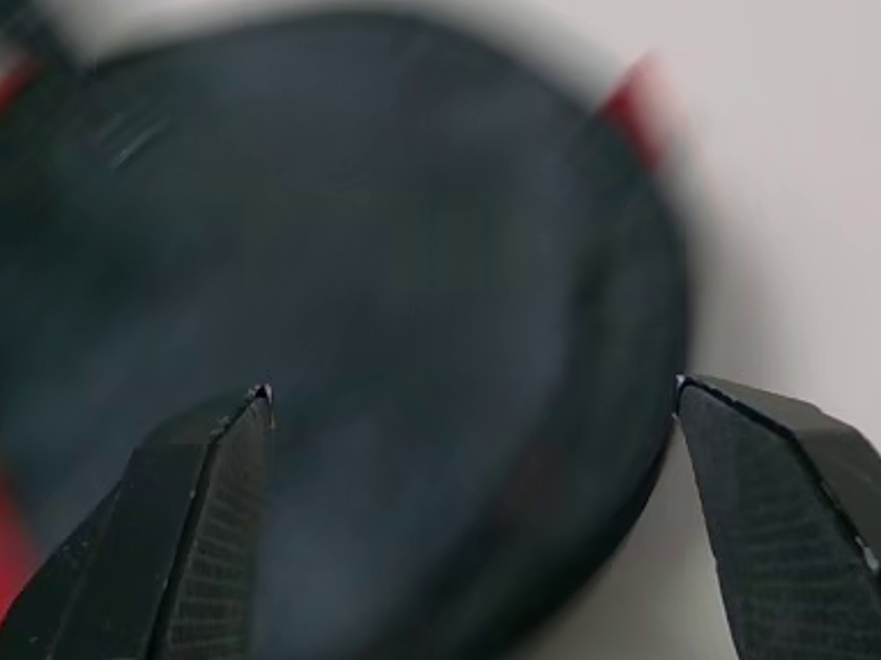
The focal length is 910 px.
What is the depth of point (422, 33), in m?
0.214
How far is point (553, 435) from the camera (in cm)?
16.5
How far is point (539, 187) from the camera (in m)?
0.191
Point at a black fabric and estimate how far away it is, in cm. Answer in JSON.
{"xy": [454, 426], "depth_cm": 16.7}
